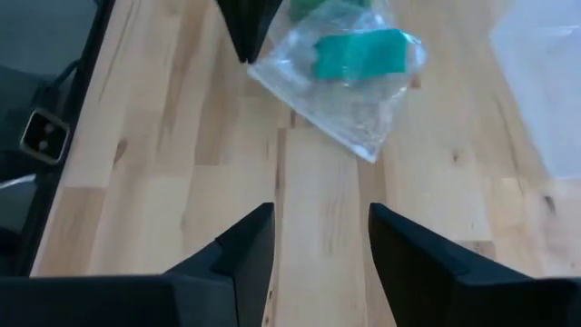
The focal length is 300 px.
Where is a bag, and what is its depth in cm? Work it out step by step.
Pixel: (349, 77)
Endpoints: (289, 30), (398, 103)
Size in pixels = sqrt((398 - 289)**2 + (103 - 30)**2) = 131 px
Actual size ~ 17.0 cm
Depth = focal length * actual size / size in pixels = 300 * 17.0 / 131 = 38.9 cm
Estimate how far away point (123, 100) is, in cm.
34.3
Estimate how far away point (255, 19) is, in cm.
27.1
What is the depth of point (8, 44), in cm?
37.3
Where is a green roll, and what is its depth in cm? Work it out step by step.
Pixel: (360, 53)
Endpoints: (316, 57), (407, 52)
Size in pixels = sqrt((407 - 316)**2 + (57 - 52)**2) = 91 px
Actual size ~ 10.9 cm
Depth = focal length * actual size / size in pixels = 300 * 10.9 / 91 = 35.9 cm
